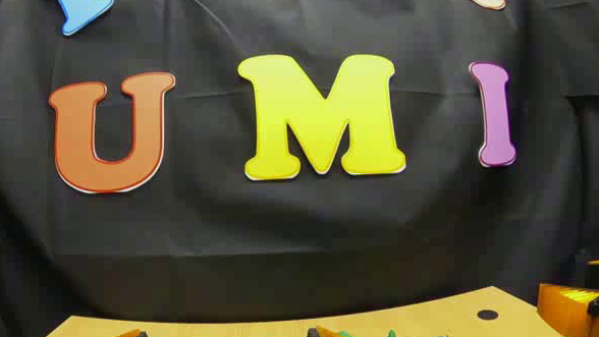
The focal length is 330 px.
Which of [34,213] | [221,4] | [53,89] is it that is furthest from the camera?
[221,4]

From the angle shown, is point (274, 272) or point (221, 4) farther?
point (221, 4)

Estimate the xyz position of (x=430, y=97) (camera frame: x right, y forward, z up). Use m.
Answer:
(0.305, 0.693, 0.188)

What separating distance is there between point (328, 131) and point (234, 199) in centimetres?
24.4

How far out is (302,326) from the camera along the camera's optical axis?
57.9cm

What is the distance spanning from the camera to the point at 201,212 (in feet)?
2.017

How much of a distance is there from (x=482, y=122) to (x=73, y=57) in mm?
971

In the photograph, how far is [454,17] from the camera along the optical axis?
682mm

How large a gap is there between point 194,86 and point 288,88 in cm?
20.2

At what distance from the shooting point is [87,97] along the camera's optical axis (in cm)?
60.0

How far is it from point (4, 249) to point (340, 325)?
775 millimetres

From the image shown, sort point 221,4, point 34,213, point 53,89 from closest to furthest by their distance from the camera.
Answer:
point 34,213 → point 53,89 → point 221,4

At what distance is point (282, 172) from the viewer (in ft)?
2.103

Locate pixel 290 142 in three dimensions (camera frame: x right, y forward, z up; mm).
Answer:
(-16, 654, 61)

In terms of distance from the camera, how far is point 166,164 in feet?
2.026

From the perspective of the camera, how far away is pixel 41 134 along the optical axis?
1.844 feet

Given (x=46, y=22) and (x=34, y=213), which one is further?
(x=46, y=22)

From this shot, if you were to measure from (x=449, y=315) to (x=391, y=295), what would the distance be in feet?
0.485

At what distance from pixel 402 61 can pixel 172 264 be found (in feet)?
2.360

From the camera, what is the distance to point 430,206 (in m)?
0.669

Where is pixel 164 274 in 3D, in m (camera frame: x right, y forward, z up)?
(-0.268, 0.583, -0.242)

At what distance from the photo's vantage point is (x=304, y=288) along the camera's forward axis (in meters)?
0.631

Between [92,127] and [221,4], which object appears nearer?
[92,127]
